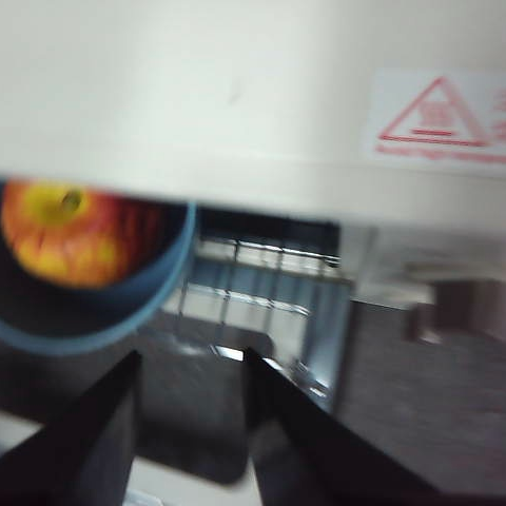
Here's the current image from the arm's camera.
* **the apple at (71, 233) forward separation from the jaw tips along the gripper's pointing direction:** 9 centimetres
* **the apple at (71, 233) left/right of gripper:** Left
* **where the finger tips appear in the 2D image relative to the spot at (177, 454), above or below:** Above
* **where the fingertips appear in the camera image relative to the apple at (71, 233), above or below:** Below
